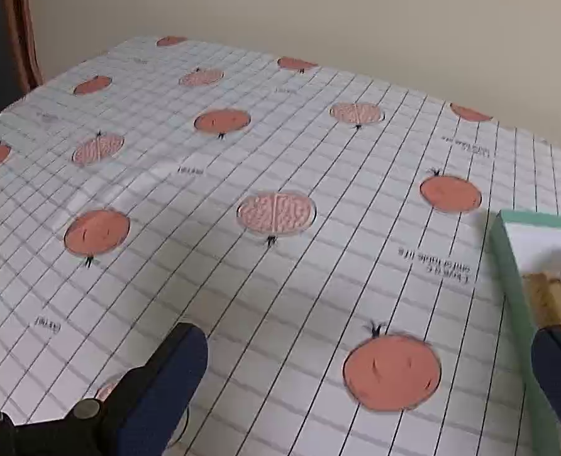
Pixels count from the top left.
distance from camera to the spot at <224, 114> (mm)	488
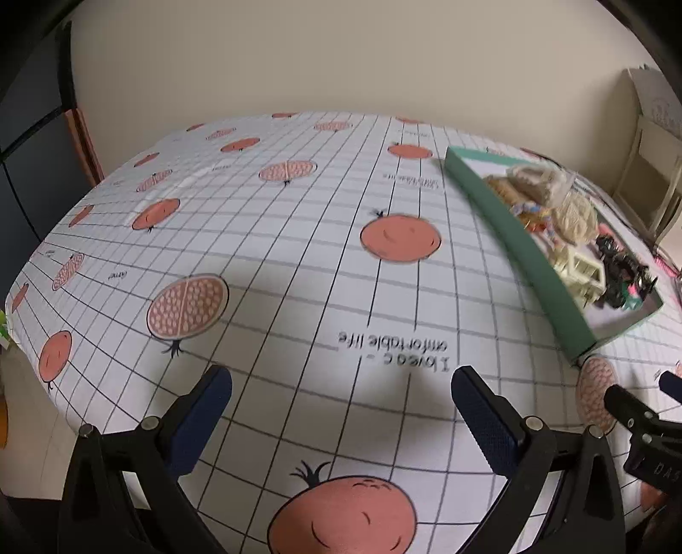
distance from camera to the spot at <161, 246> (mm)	215
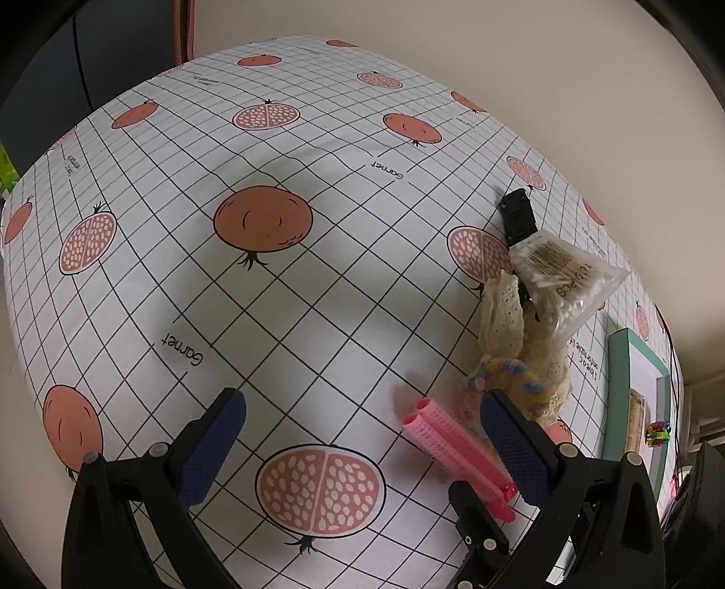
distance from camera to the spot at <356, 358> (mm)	161
